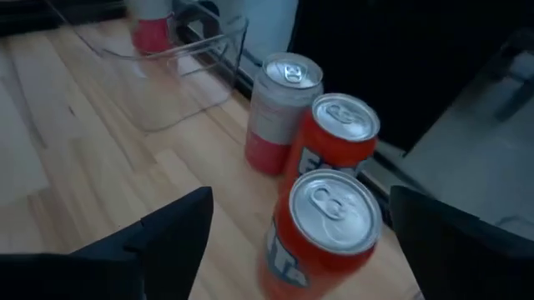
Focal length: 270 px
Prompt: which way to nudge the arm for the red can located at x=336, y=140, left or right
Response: right

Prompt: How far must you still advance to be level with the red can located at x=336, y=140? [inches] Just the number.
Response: 3.5

